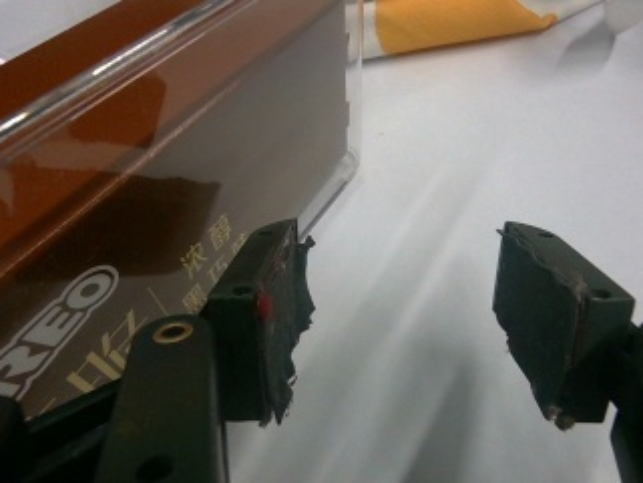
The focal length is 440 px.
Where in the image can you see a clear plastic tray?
(336, 151)

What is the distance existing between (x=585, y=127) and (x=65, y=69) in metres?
0.174

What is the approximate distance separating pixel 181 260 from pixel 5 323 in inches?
1.33

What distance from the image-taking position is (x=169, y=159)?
8.2 centimetres

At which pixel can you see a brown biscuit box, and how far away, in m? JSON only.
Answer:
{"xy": [85, 232], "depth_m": 0.072}

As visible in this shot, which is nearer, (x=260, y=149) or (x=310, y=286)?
(x=260, y=149)

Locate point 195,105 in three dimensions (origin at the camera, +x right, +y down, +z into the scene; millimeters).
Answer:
(-23, -25, 83)

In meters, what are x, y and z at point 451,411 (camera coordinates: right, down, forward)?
(0.032, 0.042, 0.105)

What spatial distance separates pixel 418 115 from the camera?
17.4cm

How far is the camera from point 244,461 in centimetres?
10.1

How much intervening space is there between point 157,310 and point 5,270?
0.033 metres

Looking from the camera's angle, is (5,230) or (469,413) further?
(469,413)

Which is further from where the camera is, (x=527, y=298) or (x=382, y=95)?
(x=382, y=95)

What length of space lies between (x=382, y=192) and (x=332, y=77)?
1.75 inches

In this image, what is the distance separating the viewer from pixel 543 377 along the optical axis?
71 mm

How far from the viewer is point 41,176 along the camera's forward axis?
65 mm

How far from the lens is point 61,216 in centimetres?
6.9

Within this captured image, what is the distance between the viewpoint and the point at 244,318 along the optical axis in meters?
0.068

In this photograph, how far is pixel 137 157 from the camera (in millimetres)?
77
